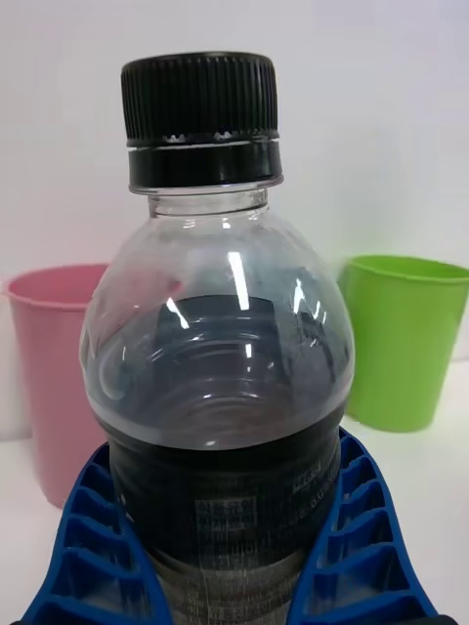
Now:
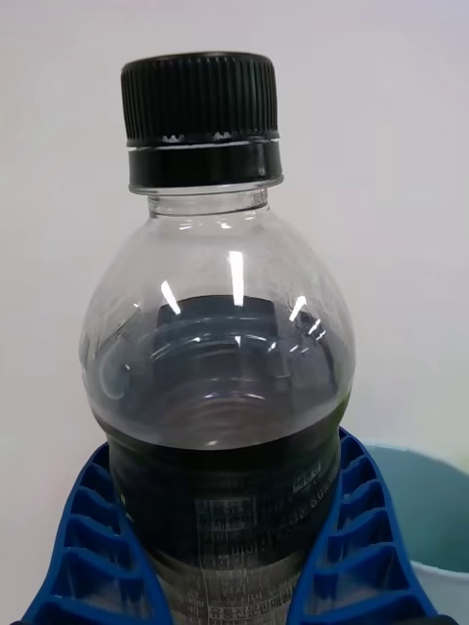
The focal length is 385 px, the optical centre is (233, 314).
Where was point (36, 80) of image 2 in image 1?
out of view
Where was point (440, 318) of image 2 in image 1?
[291, 147]
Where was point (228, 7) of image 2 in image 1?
out of view
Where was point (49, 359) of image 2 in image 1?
out of view
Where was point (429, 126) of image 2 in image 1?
out of view
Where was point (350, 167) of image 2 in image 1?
[208, 5]
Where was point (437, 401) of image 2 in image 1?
[294, 219]
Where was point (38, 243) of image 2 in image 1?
out of view
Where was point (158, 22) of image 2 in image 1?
out of view
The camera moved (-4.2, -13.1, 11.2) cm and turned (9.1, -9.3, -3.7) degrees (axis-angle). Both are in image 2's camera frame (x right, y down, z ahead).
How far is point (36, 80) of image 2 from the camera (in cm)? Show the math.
Same point in image 1: out of view, so can't triangulate
Depth by eye ≈ 32.0 cm
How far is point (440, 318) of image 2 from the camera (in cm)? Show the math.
Same point in image 1: (291, 147)
Lens distortion: small
Corrected for the turn = (291, 147) rotated by (-9.1, 9.3, 3.7) degrees = (361, 216)
Shift in y = 216 − 318 = -102 px
Pixels from centre = 216 − 314 = -98 px
Depth = (focal length × move down − pixels from centre × move ahead) ÷ shift = (385 × (-13.1) − (-98) × 11.2) ÷ (-102) = (-5043.5 − (-1097.6)) ÷ (-102) = -3945.9 ÷ (-102) = 38.7 cm
